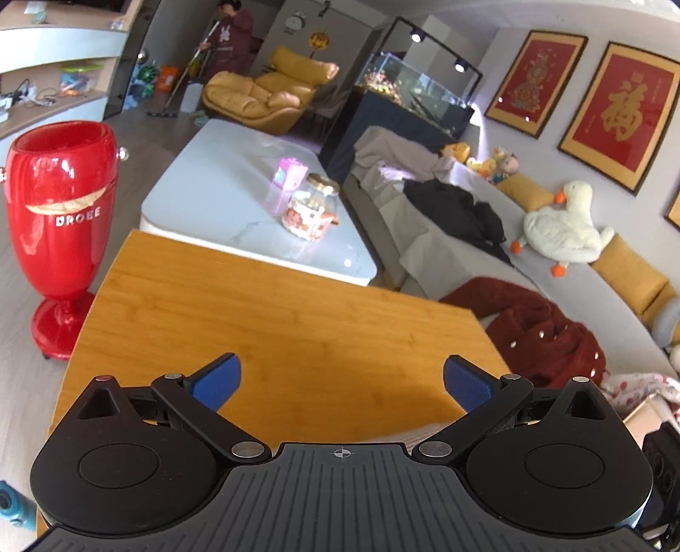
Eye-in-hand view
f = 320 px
[request] Between the bare wooden table near (276, 314) and the white coffee table near (238, 200), what's the distance in centimetres?
[reply] 54.4
[request] I want to know how far the dark red garment near (540, 327) is from the sofa near (489, 263). (Unit: centimetres)
[reply] 50.2
[request] I wonder if the dark red garment near (540, 327) is further away from the camera than the sofa near (489, 263).
[reply] nope
[request] Work out how far the surface at (373, 485) is from the surface at (605, 183). (Unit: centimetres)
[reply] 203.3
[request] How far back from the lens is the bare wooden table near (276, 314) in centimetres?
[reply] 34.6
